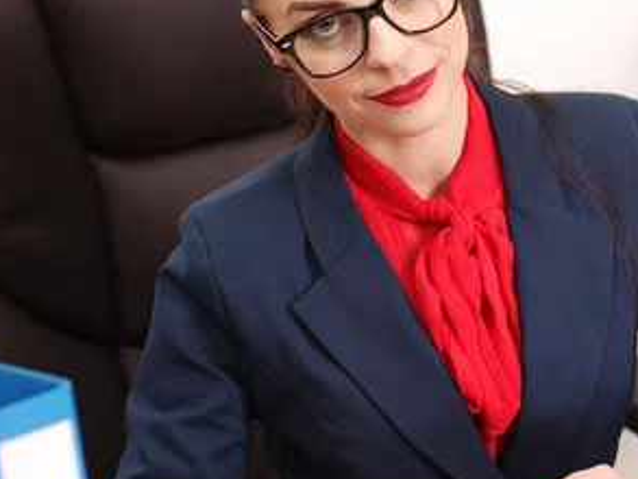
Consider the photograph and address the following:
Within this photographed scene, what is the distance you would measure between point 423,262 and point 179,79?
0.41m

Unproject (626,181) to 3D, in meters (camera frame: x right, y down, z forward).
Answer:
(0.29, -0.05, 1.58)

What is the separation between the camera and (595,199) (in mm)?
1558

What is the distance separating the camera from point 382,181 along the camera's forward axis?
4.98ft

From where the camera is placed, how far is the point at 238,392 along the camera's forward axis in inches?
58.9

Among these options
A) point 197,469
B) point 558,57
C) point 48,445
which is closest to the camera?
point 48,445

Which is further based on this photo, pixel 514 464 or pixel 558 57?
pixel 558 57

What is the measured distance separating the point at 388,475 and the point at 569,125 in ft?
1.25

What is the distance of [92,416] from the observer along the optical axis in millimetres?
1816

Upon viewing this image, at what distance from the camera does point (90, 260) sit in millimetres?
1791

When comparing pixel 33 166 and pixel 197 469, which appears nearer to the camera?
pixel 197 469

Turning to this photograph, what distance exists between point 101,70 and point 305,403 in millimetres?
464

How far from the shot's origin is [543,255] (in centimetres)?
151

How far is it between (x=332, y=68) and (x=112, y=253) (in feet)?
1.62

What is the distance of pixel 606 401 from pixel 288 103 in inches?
18.2

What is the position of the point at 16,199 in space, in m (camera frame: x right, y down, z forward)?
(-0.31, -0.04, 1.74)

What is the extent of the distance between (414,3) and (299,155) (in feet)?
0.74

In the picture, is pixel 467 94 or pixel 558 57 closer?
pixel 467 94

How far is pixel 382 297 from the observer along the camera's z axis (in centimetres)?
148

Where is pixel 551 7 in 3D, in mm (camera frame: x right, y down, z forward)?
(338, -336, 2442)

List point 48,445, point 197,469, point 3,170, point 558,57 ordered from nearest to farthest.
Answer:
1. point 48,445
2. point 197,469
3. point 3,170
4. point 558,57

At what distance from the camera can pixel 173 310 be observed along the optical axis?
150 centimetres

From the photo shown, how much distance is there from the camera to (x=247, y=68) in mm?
1790
